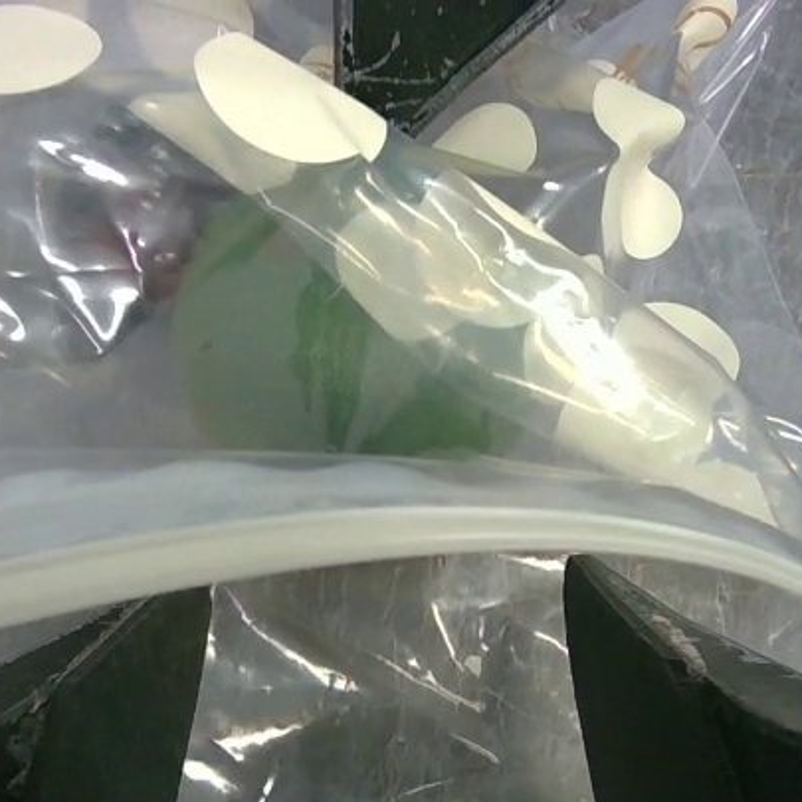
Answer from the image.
Looking at the image, is the green fake fruit situated on the gripper's left or right? Tell me briefly.

Confirmed: left.

How far should I advance the hand so its fingertips are level with the green fake fruit, in m? Tell me briefly.

Estimated 0.02 m.

